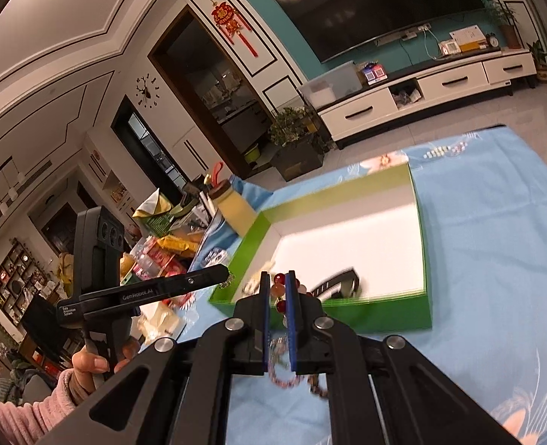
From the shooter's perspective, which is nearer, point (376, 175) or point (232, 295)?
point (376, 175)

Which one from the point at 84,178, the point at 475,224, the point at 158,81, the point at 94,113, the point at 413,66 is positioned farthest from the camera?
the point at 84,178

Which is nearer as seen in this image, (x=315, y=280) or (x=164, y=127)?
(x=315, y=280)

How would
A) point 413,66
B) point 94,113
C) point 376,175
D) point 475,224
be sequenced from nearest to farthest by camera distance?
1. point 475,224
2. point 376,175
3. point 413,66
4. point 94,113

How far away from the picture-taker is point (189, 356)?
68 mm

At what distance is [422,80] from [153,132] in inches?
129.01

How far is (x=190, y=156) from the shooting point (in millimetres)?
2933

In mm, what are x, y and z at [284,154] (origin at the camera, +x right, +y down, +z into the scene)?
(92, -559, 1860)

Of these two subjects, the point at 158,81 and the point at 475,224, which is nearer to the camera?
the point at 475,224

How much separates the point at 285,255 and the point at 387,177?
216 mm

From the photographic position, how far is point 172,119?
8.519 ft

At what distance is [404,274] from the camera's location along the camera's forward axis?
23.6 cm

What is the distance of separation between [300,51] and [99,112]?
3.315 m

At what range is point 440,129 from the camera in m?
1.168

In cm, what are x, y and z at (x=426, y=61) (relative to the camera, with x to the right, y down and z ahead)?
(120.9, -128.3, 120.7)

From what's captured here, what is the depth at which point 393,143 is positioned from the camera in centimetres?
140.9

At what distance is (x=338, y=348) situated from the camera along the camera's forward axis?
6.4cm

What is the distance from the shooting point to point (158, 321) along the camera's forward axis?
1.270ft

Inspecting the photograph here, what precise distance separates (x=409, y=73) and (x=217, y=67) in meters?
3.386

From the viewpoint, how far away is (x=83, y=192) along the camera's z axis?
12.081 feet

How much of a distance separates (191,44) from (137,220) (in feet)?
10.566

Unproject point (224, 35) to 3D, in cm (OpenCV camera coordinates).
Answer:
(-48.7, -177.2, 165.1)

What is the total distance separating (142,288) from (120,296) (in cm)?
2.0
